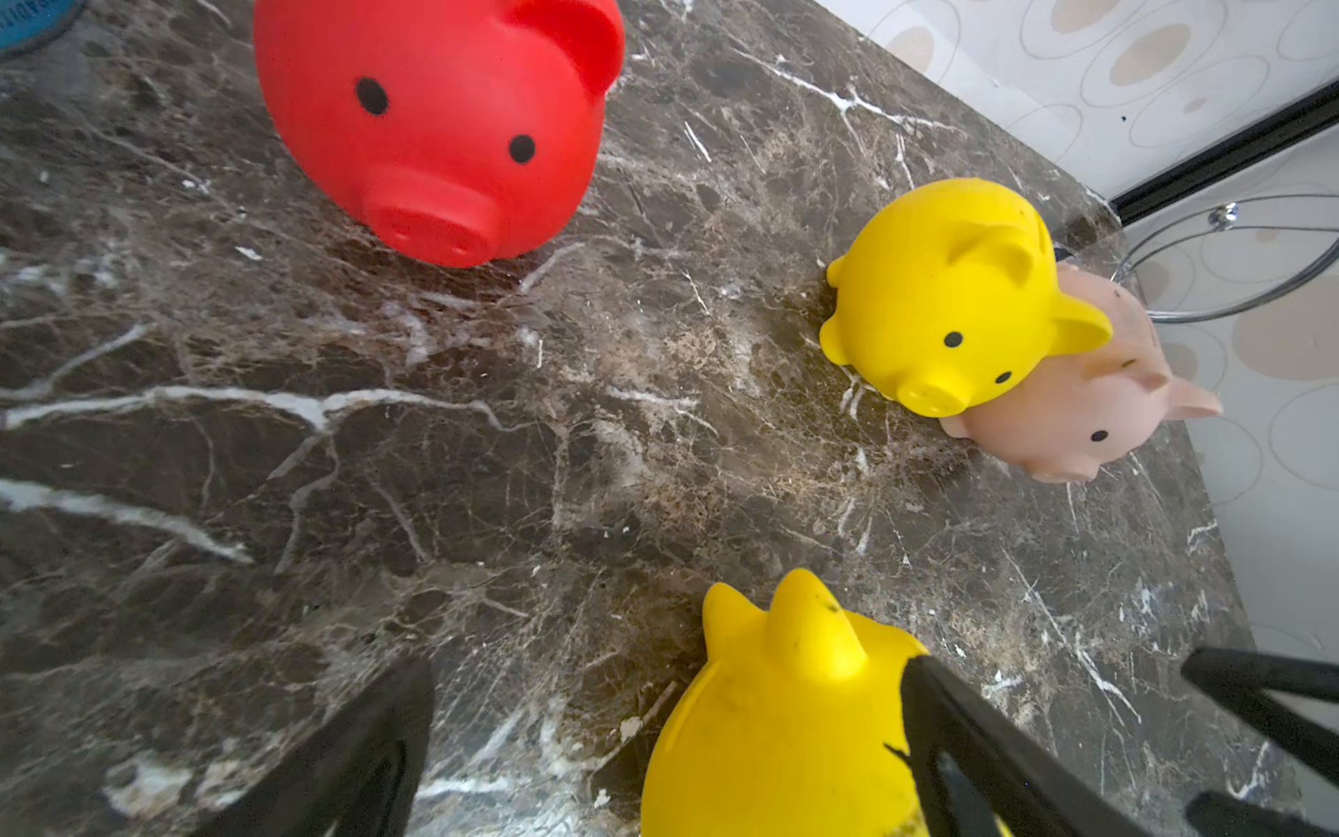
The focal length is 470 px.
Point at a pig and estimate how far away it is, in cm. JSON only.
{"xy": [955, 309], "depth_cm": 21.4}
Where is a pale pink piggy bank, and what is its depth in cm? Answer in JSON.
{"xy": [1090, 405], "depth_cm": 24.9}
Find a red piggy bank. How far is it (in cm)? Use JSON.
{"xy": [434, 102], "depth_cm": 11.8}
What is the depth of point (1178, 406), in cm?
25.3
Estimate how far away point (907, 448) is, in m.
0.30
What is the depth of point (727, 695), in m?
0.14
